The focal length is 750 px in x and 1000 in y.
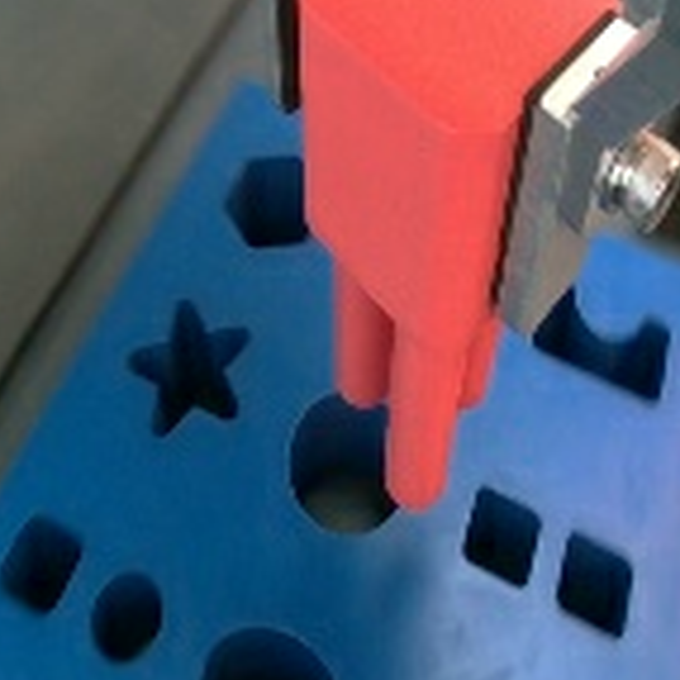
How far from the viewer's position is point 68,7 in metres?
0.36

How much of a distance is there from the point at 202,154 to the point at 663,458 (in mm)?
208

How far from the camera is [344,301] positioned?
0.593 ft

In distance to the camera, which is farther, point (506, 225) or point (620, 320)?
point (620, 320)

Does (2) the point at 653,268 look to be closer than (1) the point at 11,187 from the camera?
Yes

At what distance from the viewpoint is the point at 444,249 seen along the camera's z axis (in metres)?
0.13

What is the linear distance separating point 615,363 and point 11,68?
27.8 cm

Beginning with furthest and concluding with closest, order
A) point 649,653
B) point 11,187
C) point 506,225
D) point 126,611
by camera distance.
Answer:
1. point 11,187
2. point 126,611
3. point 649,653
4. point 506,225

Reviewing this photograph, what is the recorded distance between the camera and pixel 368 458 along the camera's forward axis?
0.30 meters

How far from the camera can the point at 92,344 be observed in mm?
283

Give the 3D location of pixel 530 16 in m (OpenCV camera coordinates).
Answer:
(0.032, -0.041, 0.122)

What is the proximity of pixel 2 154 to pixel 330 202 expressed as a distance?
0.24 meters

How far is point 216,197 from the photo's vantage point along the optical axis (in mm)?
314

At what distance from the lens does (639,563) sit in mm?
247

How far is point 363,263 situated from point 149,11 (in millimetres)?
291

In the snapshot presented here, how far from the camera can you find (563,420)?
0.886 ft

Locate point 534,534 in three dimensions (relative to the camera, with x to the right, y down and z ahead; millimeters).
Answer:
(68, 51, 258)

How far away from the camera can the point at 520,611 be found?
9.45 inches

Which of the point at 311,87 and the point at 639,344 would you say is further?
the point at 639,344

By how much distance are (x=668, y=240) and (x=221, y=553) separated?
25.8cm

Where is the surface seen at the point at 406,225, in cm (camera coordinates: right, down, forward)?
(1.2, -1.5, 13.1)

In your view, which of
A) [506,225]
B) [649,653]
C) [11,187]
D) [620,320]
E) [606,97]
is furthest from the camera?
[11,187]

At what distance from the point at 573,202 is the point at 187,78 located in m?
0.34
